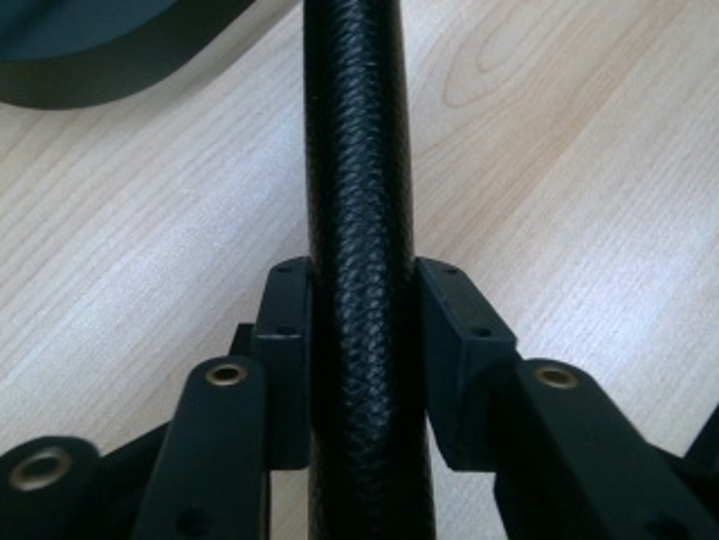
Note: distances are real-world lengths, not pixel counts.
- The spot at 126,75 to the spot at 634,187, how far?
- 0.200 m.
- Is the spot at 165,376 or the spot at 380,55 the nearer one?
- The spot at 380,55.
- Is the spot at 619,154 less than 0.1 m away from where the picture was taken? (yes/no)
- No.
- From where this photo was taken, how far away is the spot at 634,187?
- 0.195 m.
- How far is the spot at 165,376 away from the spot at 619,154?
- 0.191 m.
